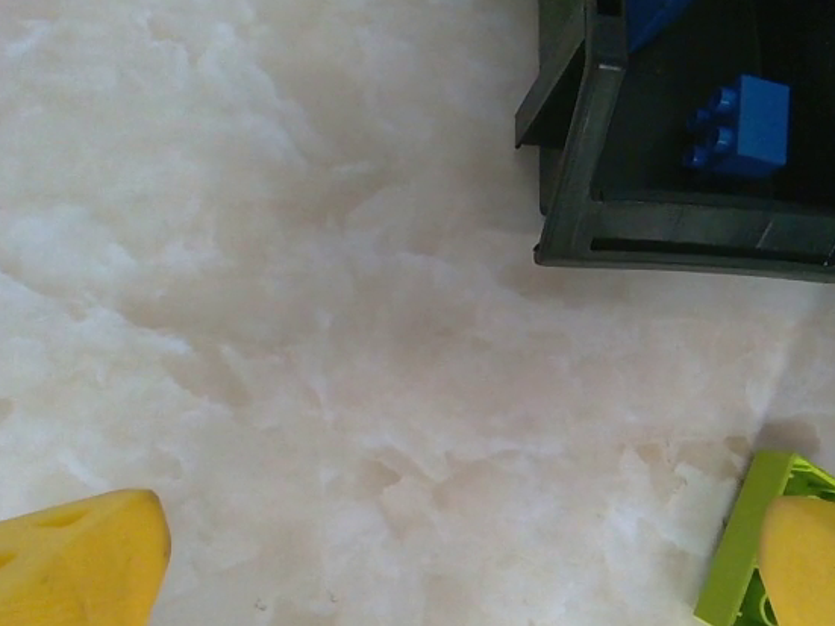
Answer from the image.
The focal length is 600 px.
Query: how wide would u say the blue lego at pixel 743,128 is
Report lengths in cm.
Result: 3.4 cm
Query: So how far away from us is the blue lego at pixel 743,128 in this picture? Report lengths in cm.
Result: 20.8 cm
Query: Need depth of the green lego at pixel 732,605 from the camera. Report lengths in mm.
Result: 190 mm
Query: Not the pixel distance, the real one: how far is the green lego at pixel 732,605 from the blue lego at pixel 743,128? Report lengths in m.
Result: 0.160 m
